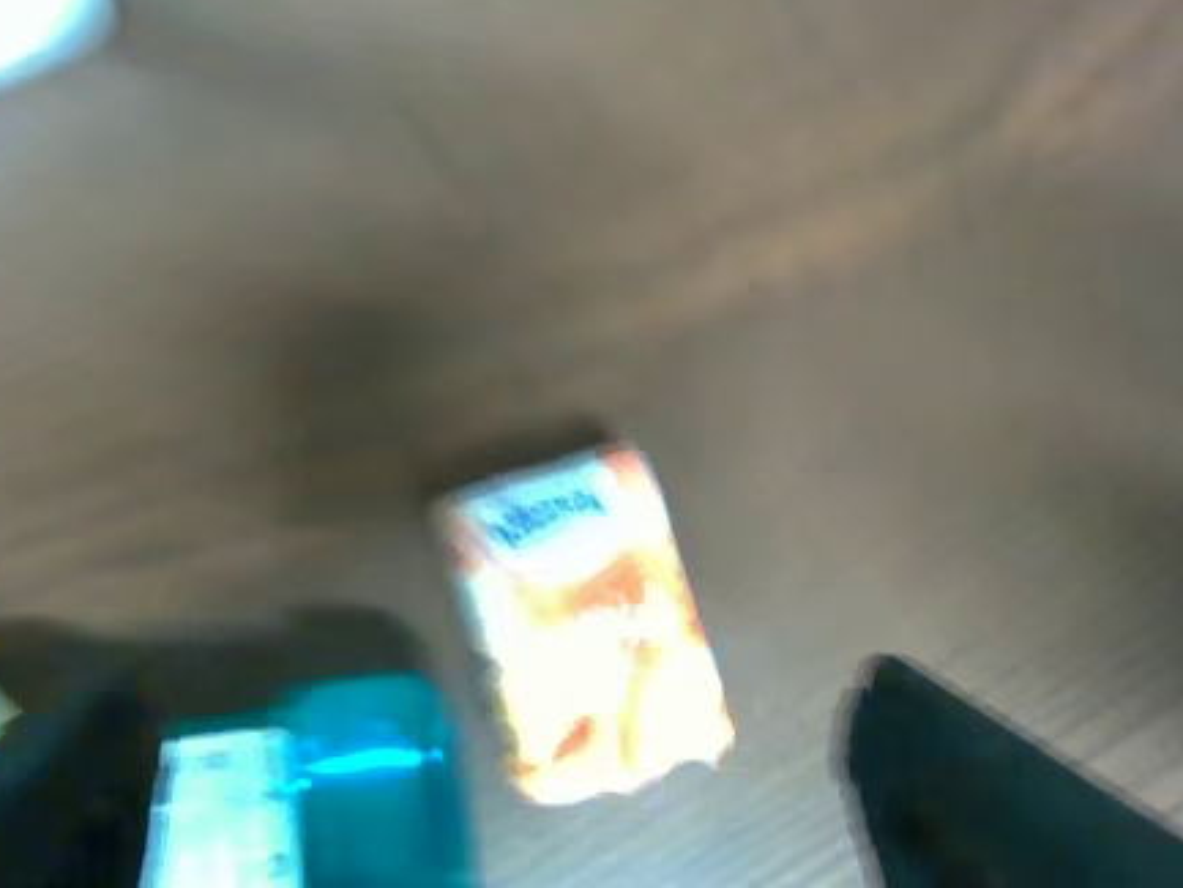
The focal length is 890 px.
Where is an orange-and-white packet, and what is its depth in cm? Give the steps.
Position in the image: (555, 531)
Opposite edges: (540, 467), (633, 787)
Span in pixels = √((633 - 540)² + (787 - 467)²) = 333 px
True span ≈ 7.7 cm
Depth = focal length · true span / span in pixels = 890 · 7.7 / 333 = 20.6 cm
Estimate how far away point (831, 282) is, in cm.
26.5
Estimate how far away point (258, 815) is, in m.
0.182
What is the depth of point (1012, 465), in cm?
24.9
